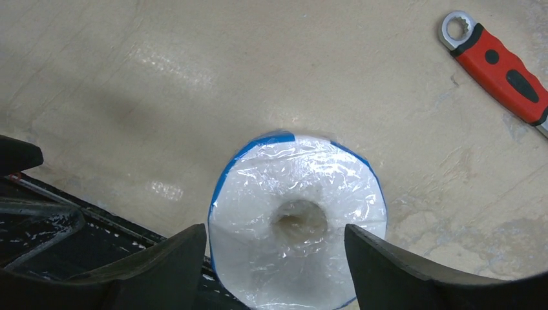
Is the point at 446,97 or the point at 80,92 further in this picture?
the point at 446,97

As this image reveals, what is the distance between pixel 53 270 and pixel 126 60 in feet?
0.663

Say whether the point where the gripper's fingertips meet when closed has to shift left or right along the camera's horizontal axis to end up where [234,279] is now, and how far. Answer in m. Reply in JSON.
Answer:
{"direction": "left", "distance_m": 0.023}

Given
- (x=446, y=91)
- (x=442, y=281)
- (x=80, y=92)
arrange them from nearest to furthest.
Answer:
1. (x=442, y=281)
2. (x=80, y=92)
3. (x=446, y=91)

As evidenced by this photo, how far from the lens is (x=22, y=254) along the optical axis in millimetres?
127

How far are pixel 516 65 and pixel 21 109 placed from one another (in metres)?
0.445

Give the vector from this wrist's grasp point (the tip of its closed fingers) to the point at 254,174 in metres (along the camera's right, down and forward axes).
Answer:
(-0.011, -0.027, 0.009)

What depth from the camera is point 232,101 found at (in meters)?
0.255

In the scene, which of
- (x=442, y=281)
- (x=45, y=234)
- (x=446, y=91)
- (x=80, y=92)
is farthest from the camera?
(x=446, y=91)

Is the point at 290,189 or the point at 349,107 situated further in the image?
the point at 349,107

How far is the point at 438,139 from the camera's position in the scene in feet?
0.884

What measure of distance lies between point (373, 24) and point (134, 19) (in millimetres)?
214

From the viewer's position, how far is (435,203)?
0.903 feet

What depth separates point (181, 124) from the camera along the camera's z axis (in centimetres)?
25.4

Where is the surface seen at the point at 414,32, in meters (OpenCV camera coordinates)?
(0.126, -0.117, 0.259)

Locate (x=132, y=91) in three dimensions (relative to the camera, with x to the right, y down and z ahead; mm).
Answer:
(-131, -60, 248)

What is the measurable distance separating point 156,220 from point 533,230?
1.234 feet

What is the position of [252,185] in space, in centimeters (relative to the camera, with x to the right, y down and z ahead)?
(-1.5, 1.5, 15.5)

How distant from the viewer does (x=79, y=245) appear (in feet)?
0.834

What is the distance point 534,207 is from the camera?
0.282 meters

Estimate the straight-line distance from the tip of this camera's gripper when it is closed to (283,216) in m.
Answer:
0.019

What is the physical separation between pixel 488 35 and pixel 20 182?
44.2cm

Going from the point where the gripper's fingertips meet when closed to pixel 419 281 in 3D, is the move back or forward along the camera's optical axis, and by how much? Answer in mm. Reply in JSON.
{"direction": "back", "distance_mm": 73}

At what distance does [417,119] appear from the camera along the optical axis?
267 mm

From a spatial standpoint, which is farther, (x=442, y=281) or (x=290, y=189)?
(x=290, y=189)

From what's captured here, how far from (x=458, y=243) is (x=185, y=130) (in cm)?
28.9

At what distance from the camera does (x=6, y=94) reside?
0.794 ft
